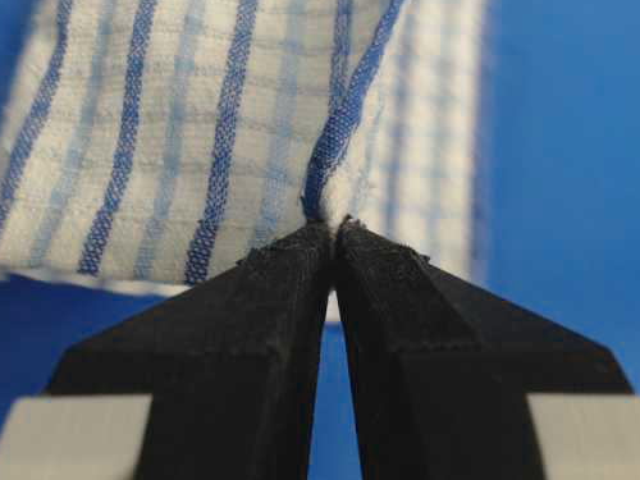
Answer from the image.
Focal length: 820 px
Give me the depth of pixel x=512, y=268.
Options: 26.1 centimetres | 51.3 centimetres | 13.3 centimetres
26.1 centimetres
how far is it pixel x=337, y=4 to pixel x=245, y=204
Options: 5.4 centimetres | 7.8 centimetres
7.8 centimetres
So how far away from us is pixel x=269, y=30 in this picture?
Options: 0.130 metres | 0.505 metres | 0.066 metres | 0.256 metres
0.256 metres
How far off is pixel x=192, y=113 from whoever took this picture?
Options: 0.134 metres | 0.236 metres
0.236 metres
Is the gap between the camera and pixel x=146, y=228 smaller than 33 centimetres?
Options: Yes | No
Yes
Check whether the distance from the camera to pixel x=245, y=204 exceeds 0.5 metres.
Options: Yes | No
No
